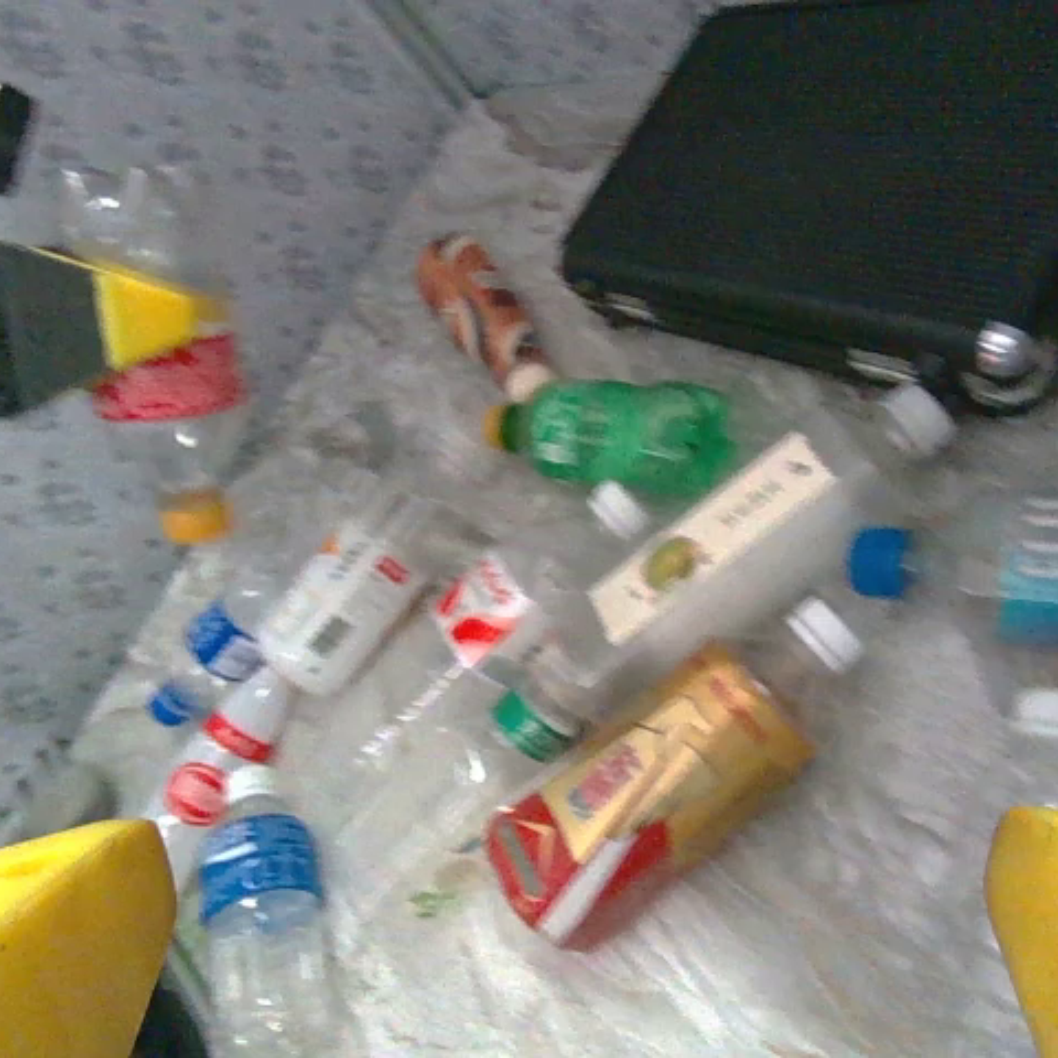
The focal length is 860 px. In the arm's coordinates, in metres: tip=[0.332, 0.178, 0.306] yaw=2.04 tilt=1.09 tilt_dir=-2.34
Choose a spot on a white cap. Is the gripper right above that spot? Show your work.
White cap: pixel (816, 622)
Spot straight below the gripper: (1016, 989)
Error right in the image ≈ -0.036 m
Error up in the image ≈ 0.136 m
Image right, in the arm's axes = (cos(yaw), sin(yaw)) = (cos(2.04), sin(2.04)) = (-0.452, 0.892)
Image up, in the arm's axes = (-sin(yaw), cos(yaw)) = (-0.892, -0.452)
Move = error right * image right + error up * image up = -0.036 * (-0.452, 0.892) + 0.136 * (-0.892, -0.452) = (-0.105, -0.094) m
Goal = tip + move = (0.332, 0.178) + (-0.105, -0.094) = (0.227, 0.084) m
Distance to move = sqrt((-0.105)^2 + (-0.094)^2) = 0.141 m
Lined up (within 0.02 m)? 0.141 >= 0.02, so no
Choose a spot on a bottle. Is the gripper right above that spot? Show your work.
Bottle: pixel (263, 880)
Spot straight below the gripper: (1016, 989)
Error right in the image ≈ -0.365 m
Error up in the image ≈ 0.067 m
Image right, in the arm's axes = (cos(yaw), sin(yaw)) = (cos(2.04), sin(2.04)) = (-0.452, 0.892)
Image up, in the arm's axes = (-sin(yaw), cos(yaw)) = (-0.892, -0.452)
Move = error right * image right + error up * image up = -0.365 * (-0.452, 0.892) + 0.067 * (-0.892, -0.452) = (0.105, -0.356) m
Goal = tip + move = (0.332, 0.178) + (0.105, -0.356) = (0.437, -0.178) m
Distance to move = sqrt(0.105^2 + (-0.356)^2) = 0.371 m
Lined up (within 0.02 m)? 0.371 >= 0.02, so no
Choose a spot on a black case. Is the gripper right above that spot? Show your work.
Black case: pixel (889, 192)
Spot straight below the gripper: (1016, 989)
Error right in the image ≈ 0.042 m, ignoring height (the point only appears left of the landing spot because of the viewpoint)
Error up in the image ≈ 0.328 m
Image right, in the arm's axes = (cos(yaw), sin(yaw)) = (cos(2.04), sin(2.04)) = (-0.452, 0.892)
Image up, in the arm's axes = (-sin(yaw), cos(yaw)) = (-0.892, -0.452)
Move = error right * image right + error up * image up = 0.042 * (-0.452, 0.892) + 0.328 * (-0.892, -0.452) = (-0.312, -0.111) m
Goal = tip + move = (0.332, 0.178) + (-0.312, -0.111) = (0.020, 0.067) m
Distance to move = sqrt((-0.312)^2 + (-0.111)^2) = 0.331 m
Lined up (within 0.02 m)? 0.331 >= 0.02, so no
